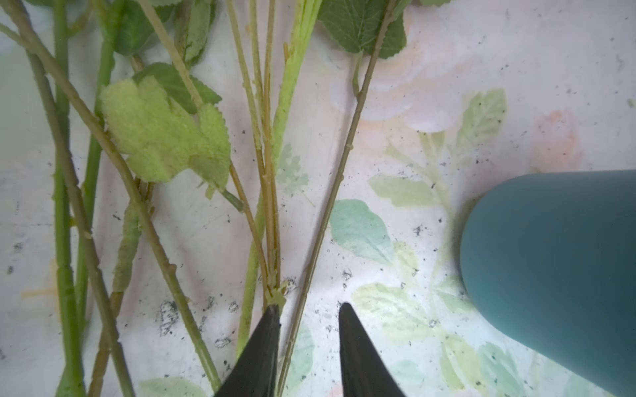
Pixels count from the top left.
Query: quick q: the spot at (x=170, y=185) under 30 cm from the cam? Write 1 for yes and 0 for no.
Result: 1
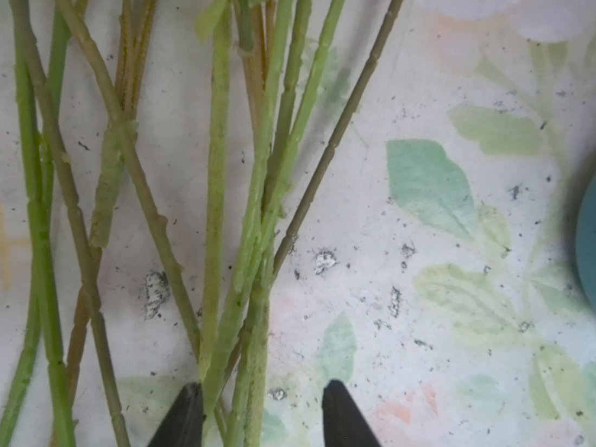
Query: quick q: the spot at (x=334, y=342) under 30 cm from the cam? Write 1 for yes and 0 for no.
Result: 1
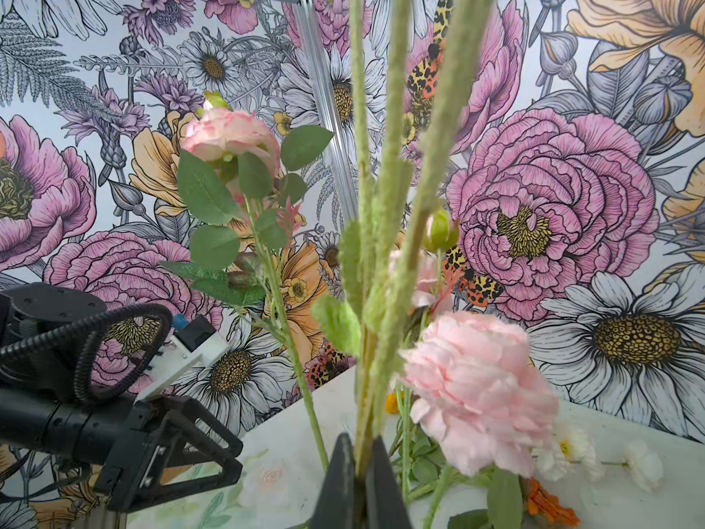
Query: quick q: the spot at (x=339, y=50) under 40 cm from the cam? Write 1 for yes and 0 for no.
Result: 0
